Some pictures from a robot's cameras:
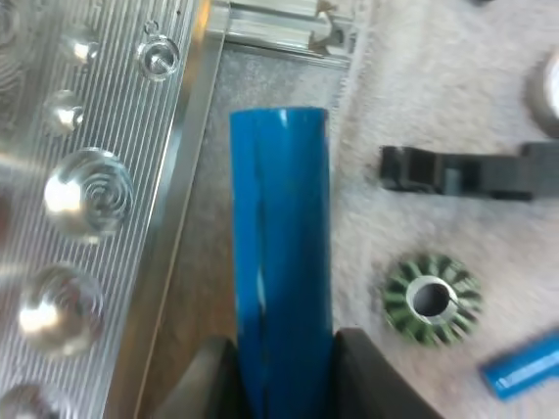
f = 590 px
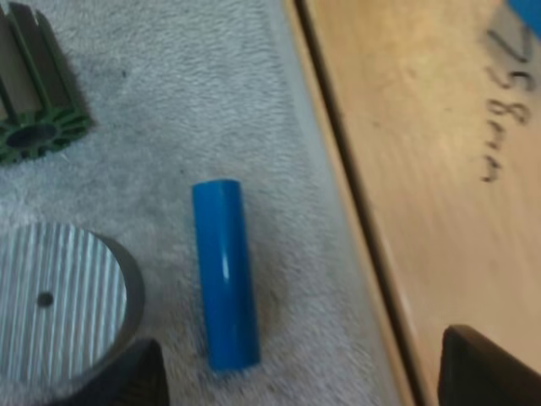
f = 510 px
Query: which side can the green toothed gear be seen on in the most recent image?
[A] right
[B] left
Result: B
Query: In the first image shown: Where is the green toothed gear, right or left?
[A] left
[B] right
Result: B
